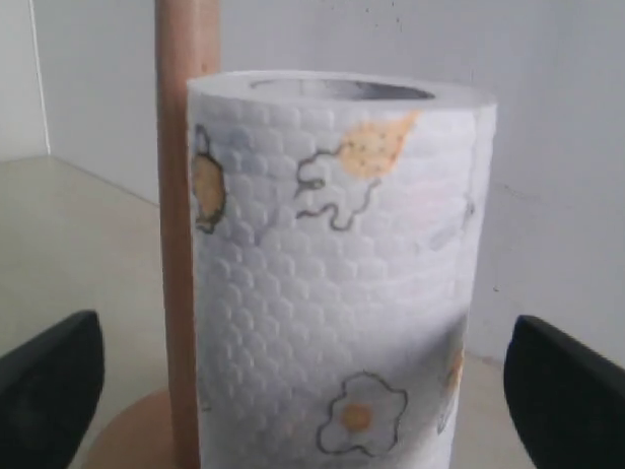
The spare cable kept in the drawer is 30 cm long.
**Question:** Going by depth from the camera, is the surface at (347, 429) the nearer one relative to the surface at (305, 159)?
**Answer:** no

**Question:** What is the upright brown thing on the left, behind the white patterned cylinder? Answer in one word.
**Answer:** Pole

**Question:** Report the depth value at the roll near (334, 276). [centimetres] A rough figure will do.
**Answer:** 10 cm

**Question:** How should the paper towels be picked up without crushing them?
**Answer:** Grip them gently around the sides and lift slowly.

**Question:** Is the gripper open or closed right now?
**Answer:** It is open

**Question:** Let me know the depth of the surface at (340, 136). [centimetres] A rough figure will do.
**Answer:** 9 cm

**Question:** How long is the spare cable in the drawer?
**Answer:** 30 cm

